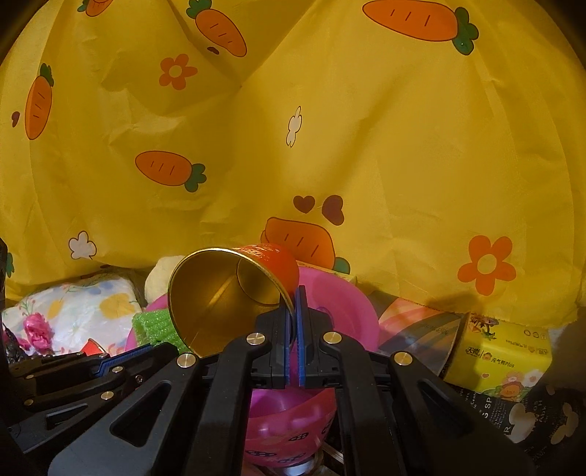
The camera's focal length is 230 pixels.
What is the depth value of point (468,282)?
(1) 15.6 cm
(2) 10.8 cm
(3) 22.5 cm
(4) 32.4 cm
(3) 22.5 cm
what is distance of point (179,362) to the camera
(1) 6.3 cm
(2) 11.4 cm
(1) 6.3 cm
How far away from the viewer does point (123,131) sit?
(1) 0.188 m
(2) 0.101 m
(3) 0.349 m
(3) 0.349 m
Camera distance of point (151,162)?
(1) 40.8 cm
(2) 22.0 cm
(1) 40.8 cm
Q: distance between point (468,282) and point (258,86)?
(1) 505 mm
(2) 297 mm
(1) 505 mm
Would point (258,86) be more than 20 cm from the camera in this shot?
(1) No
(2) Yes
(2) Yes
